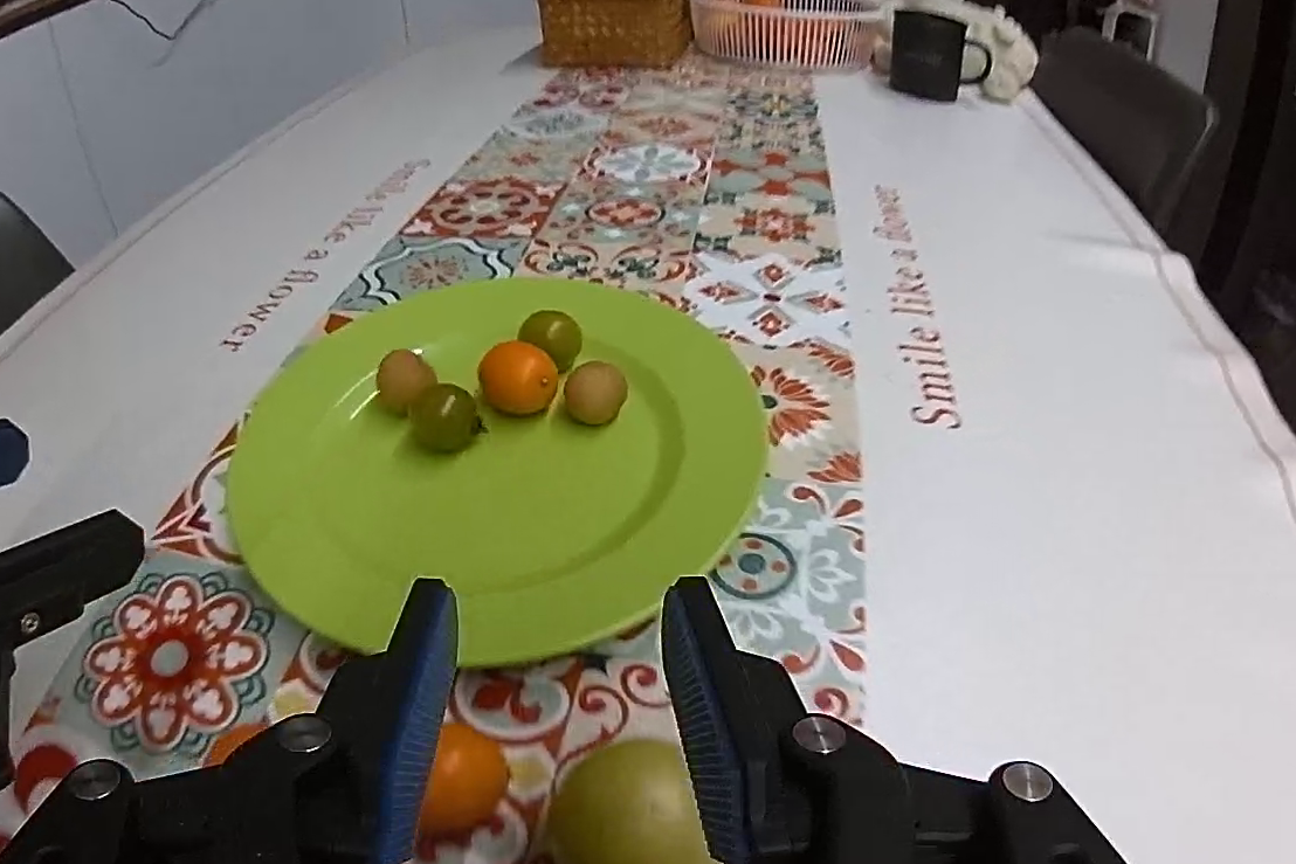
Which side of the photo is the black mug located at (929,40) not on, right or left?
=> Left
If the black mug had to be moved to sit on the centre marker, should it go left or right?
=> Left
Would the small orange located at (519,378) lead if the black mug and the small orange located at (519,378) got reeled in toward the camera together?
=> Yes
